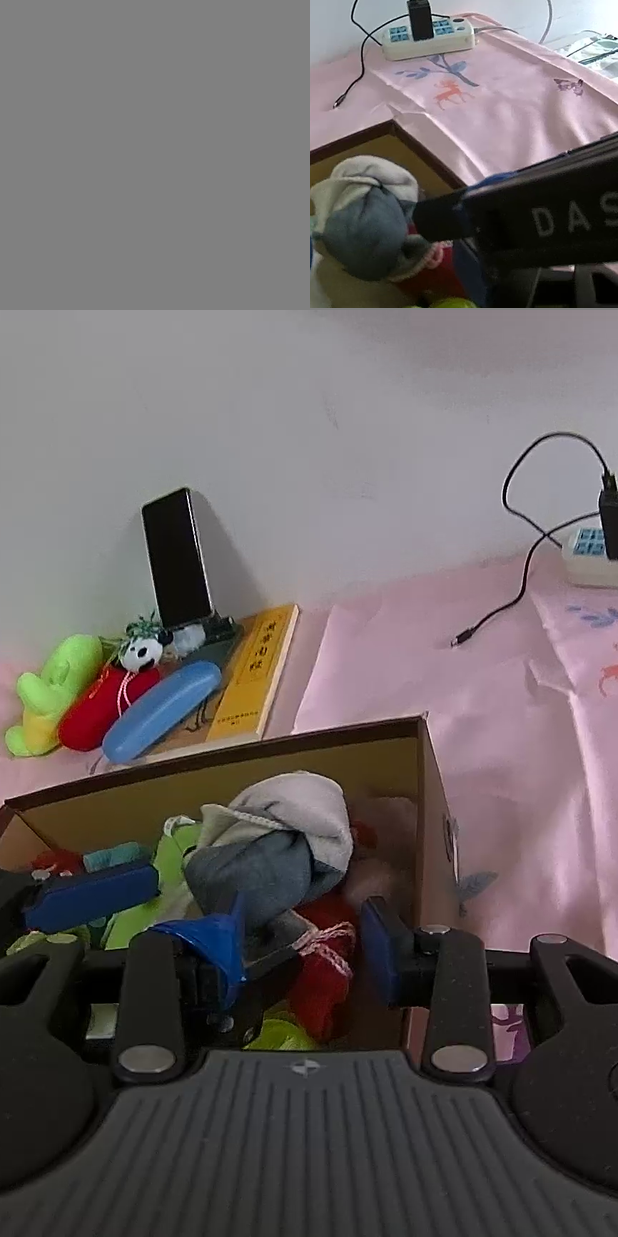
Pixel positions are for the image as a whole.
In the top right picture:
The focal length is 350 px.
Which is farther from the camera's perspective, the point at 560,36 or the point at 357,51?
the point at 560,36

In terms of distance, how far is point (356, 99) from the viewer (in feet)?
1.65

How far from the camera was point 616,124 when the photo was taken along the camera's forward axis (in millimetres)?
443

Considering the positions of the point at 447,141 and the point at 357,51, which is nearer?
the point at 447,141

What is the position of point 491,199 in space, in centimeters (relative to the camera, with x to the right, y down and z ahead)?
(0.6, 1.0, 8.0)

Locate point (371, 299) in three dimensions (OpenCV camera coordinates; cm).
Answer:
(-4.7, 7.9, 17.3)

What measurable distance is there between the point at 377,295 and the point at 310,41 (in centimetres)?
53.1

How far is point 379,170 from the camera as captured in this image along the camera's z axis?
0.627 ft

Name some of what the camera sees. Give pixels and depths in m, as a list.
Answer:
- open cardboard box (334,147): 0.255 m

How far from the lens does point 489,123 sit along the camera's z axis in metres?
0.45

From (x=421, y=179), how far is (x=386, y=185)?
0.07 meters

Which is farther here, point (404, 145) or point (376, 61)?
point (376, 61)

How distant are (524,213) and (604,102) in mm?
461

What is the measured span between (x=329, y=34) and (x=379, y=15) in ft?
0.34

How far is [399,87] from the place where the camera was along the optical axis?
0.52m

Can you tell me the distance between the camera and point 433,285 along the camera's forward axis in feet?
0.58

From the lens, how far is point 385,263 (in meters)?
0.17

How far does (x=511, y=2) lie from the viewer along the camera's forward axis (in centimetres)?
82.7
